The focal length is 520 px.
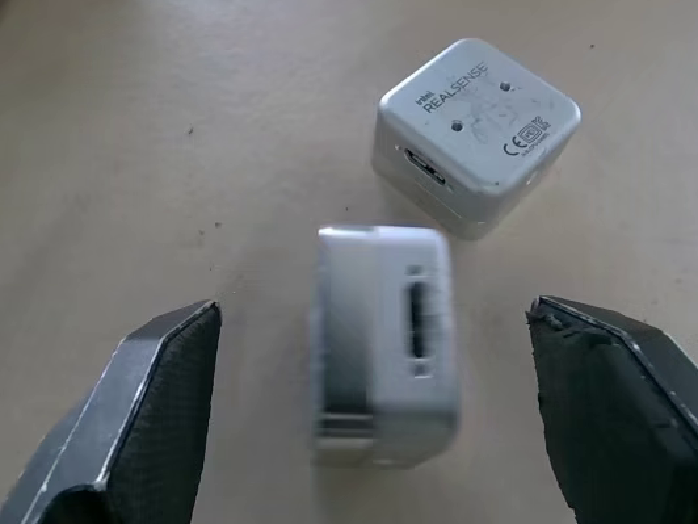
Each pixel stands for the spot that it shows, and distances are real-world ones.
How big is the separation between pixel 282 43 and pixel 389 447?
145 millimetres

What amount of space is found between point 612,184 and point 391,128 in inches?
2.88

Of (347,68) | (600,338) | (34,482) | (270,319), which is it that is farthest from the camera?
(347,68)

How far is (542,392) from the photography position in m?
0.10

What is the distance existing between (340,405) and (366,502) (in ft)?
0.11

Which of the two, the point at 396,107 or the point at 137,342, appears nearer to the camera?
the point at 137,342

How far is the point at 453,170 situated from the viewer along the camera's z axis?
132 mm

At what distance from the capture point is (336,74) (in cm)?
17.8

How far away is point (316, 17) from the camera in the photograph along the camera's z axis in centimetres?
19.0

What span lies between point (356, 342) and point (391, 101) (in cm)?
7.2

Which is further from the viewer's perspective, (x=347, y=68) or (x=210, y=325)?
(x=347, y=68)

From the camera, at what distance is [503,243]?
148 millimetres

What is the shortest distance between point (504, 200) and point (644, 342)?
0.07m

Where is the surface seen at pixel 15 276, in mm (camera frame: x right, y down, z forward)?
(-90, 4, 134)

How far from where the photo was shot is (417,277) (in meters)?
0.10

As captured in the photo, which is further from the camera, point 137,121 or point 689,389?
point 137,121

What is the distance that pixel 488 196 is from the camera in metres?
0.13

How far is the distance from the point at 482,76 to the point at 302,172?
0.06 meters

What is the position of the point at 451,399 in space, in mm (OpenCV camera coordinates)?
(18, 24, 91)

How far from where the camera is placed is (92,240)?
0.462 ft

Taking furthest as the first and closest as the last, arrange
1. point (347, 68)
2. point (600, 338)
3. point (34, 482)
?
point (347, 68) → point (600, 338) → point (34, 482)

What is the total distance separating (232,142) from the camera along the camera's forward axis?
0.528ft

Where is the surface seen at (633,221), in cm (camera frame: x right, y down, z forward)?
(8.3, -1.2, 15.4)
